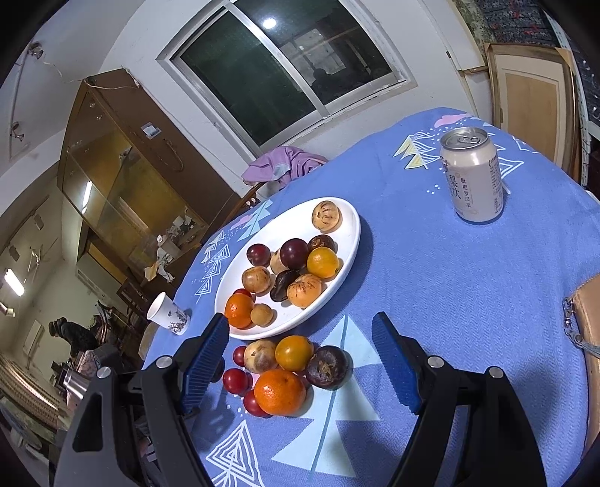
Q: Which is closest to the camera between pixel x=283, y=70 and pixel x=256, y=348?
A: pixel x=256, y=348
Q: Camera distance of pixel x=486, y=223? No need to be exact.
A: 191 millimeters
Q: Report the depth value at pixel x=243, y=275. No need to be exact.
A: 336 millimeters
Q: Guess how far pixel x=121, y=326 is from the lens. No need to be exact.
A: 2744 millimeters
Q: Say how far pixel x=486, y=223 is from pixel x=243, y=275. No need to be exact.
A: 329 millimeters
